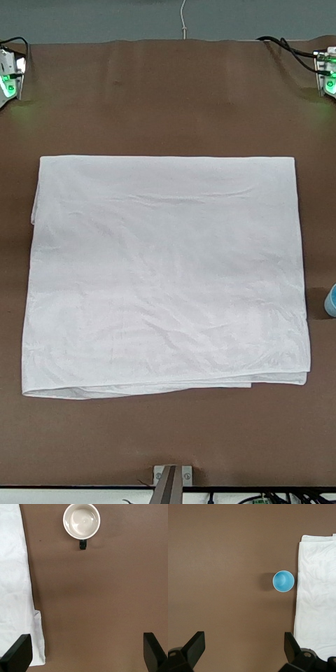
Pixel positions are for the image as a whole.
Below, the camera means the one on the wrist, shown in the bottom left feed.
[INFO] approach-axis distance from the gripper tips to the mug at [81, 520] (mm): 406
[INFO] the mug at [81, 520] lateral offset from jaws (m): left by 0.039
